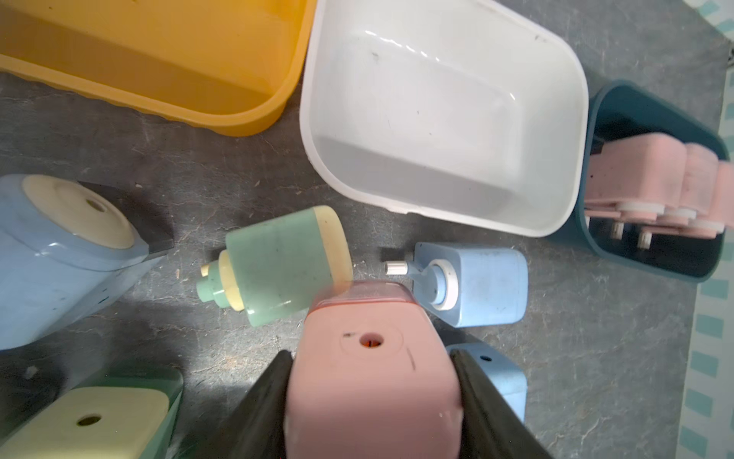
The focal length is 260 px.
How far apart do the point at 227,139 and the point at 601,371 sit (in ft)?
1.650

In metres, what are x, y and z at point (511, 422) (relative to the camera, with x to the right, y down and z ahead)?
(0.036, 0.048, 0.065)

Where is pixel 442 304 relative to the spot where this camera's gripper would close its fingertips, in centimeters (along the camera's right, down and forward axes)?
(5.3, 0.5, 9.2)

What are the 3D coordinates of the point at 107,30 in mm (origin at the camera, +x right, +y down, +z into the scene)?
(-183, -125, 178)

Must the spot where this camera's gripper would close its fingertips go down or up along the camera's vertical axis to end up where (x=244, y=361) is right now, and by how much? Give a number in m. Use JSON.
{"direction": "down", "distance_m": 0.056}

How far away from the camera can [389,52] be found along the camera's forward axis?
0.788 feet

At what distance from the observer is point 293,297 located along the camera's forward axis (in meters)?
0.144

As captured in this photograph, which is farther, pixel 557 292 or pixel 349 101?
pixel 557 292

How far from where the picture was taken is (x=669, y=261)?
337mm

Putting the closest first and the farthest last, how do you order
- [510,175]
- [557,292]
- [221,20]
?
[221,20], [510,175], [557,292]

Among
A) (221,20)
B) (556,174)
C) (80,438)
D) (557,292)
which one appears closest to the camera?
(80,438)

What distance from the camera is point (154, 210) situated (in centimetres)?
19.0

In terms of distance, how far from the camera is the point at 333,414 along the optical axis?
7.0 centimetres

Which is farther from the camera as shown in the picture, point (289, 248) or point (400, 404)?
point (289, 248)

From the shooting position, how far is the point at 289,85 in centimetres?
15.4

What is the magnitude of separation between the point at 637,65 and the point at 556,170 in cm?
26.7

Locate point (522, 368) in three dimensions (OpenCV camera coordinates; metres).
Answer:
(0.176, 0.158, 0.297)

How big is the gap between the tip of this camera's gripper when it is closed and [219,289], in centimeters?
9.4

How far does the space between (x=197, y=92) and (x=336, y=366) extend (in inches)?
8.44

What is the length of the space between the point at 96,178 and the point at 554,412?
503 mm

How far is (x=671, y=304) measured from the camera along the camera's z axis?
383mm

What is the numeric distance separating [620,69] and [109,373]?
2.030 feet

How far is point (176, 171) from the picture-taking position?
19.4 centimetres

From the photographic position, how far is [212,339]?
0.202 m

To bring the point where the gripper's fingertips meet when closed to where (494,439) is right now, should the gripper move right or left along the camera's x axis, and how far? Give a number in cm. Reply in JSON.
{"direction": "right", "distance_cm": 3.0}

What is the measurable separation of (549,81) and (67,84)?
1.146 ft

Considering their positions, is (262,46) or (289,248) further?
(262,46)
